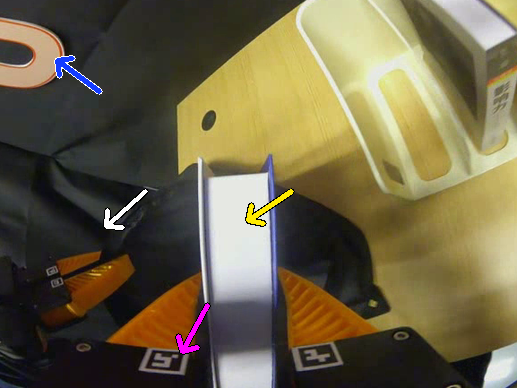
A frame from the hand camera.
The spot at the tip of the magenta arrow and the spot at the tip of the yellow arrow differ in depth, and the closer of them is the spot at the tip of the magenta arrow.
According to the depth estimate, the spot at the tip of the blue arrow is 43.7 cm from the camera.
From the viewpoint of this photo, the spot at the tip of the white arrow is 111.6 cm away.
